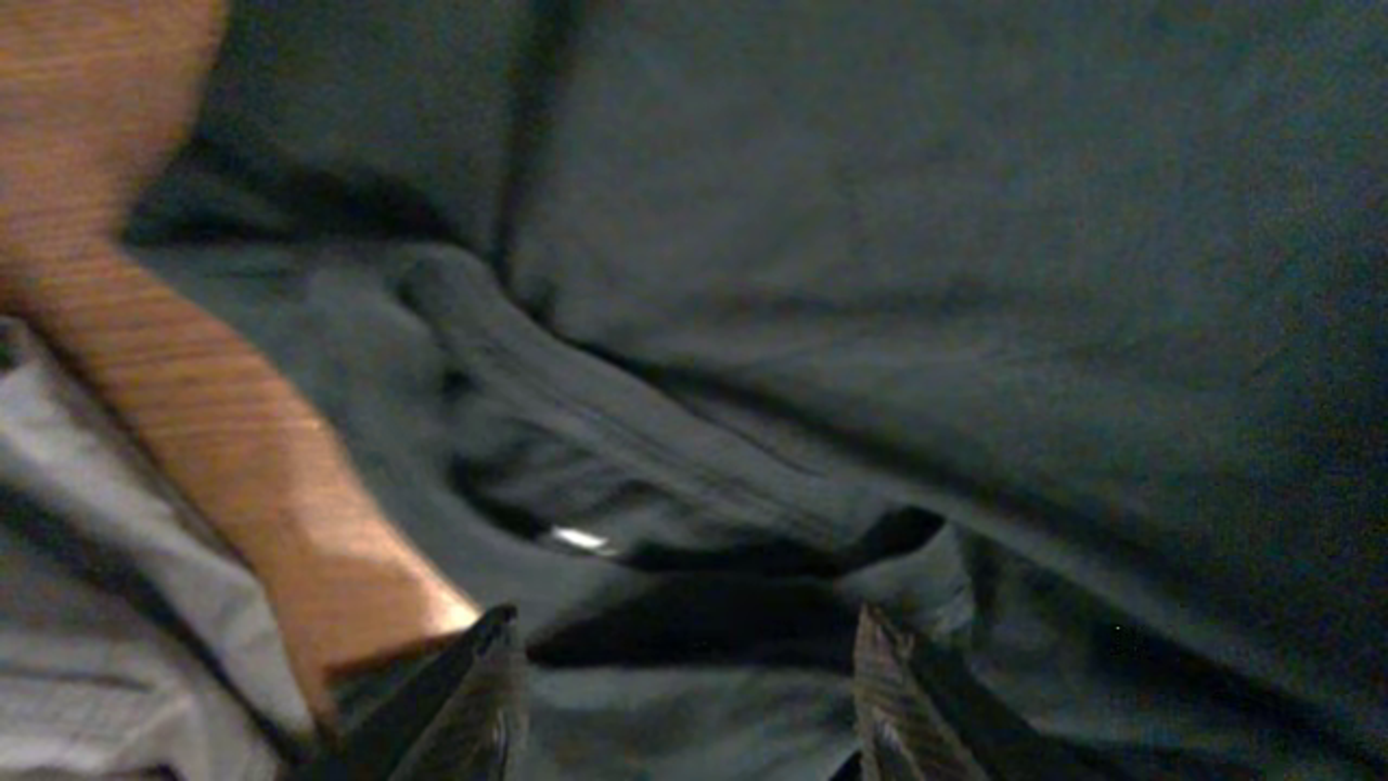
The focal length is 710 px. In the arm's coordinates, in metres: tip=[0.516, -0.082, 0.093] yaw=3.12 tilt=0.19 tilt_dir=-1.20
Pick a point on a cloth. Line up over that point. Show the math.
Cloth: pixel (807, 311)
Where the gripper would land: (719, 424)
Gap right in the picture ≈ 0.021 m
Gap up in the picture ≈ 0.028 m
Picture right, in the arm's axes = (cos(yaw), sin(yaw)) = (cos(3.12), sin(3.12)) = (-1.000, 0.022)
Picture up, in the arm's axes = (-sin(yaw), cos(yaw)) = (-0.022, -1.000)
Move = gap right × picture right + gap up × picture up = 0.021 × (-1.000, 0.022) + 0.028 × (-0.022, -1.000) = (-0.022, -0.028) m
New position = tip + move = (0.516, -0.082) + (-0.022, -0.028) = (0.494, -0.110) m
Distance to move = √((-0.022)² + (-0.028)²) = 0.036 m
Lined up before the move (within 0.02 m)? 0.036 ≥ 0.02, so no
